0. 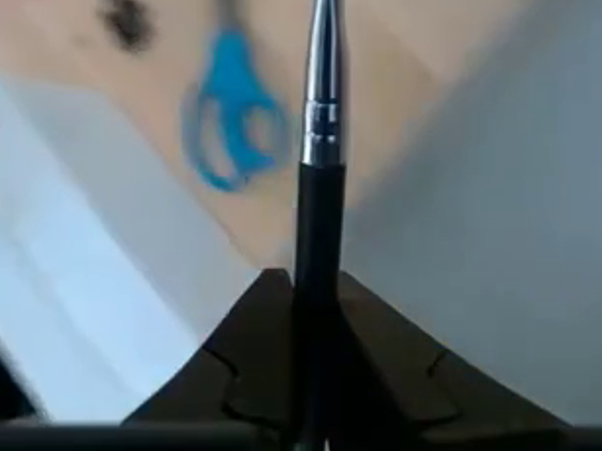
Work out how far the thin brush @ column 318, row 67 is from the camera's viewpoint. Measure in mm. 83 mm
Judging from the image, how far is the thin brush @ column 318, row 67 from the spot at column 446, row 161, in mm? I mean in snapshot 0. 204 mm
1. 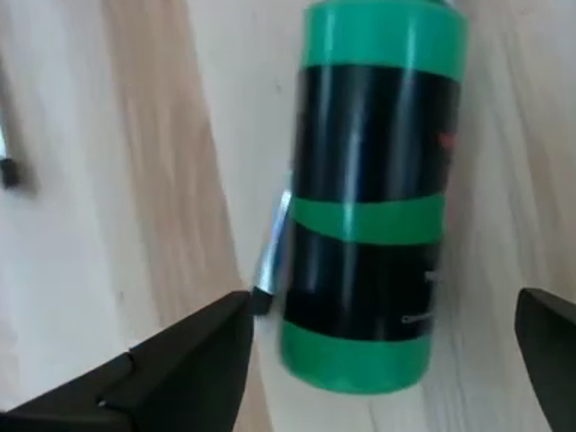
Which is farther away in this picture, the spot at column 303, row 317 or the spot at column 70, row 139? The spot at column 70, row 139
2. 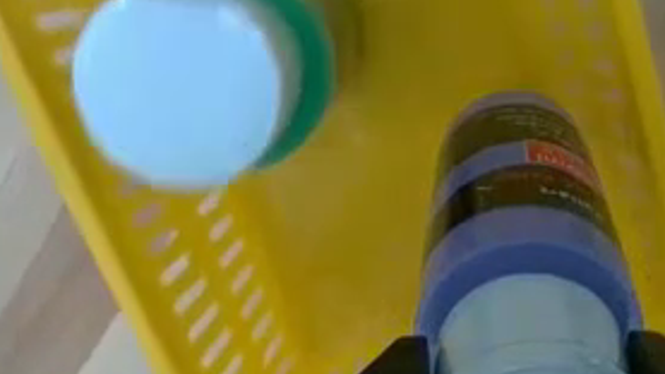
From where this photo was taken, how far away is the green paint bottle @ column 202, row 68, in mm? 103 mm
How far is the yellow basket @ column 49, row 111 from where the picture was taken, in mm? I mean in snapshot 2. 154 mm
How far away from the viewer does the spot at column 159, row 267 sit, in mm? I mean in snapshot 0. 269 mm
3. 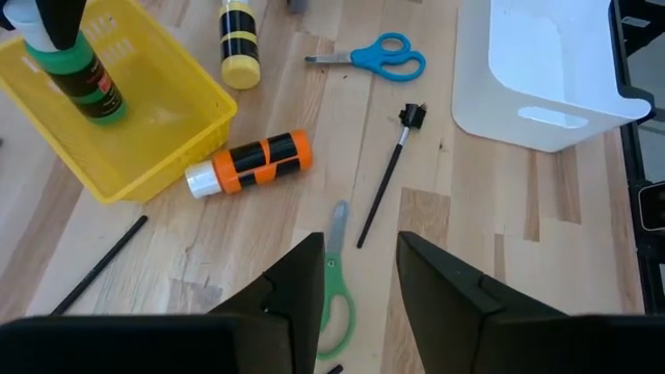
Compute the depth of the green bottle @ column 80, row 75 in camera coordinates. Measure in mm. 230 mm
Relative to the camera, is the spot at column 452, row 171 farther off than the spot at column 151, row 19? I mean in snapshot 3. Yes
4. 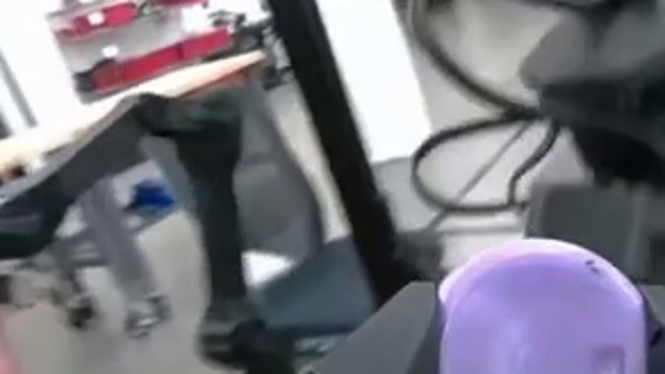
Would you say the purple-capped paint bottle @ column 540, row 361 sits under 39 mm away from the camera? No
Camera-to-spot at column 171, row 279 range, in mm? 4085 mm
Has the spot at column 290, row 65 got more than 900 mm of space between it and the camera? No
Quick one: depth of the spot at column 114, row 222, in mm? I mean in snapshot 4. 3488 mm
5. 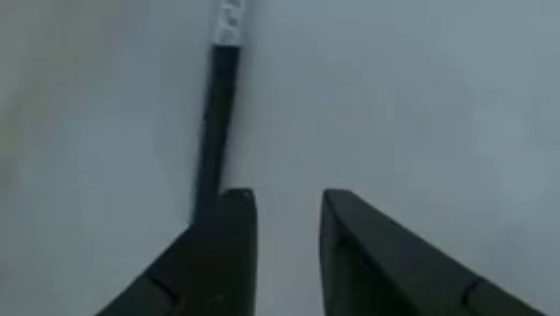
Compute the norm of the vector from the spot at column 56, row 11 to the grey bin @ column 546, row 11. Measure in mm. 100 mm
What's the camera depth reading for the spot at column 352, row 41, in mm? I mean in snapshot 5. 144 mm
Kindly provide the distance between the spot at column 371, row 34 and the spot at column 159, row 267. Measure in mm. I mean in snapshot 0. 138 mm
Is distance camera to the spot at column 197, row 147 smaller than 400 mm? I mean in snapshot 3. Yes
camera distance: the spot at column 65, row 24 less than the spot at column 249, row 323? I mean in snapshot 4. No
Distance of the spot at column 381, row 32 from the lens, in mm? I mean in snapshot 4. 4362 mm
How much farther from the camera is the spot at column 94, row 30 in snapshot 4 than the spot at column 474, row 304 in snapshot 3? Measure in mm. 5634 mm
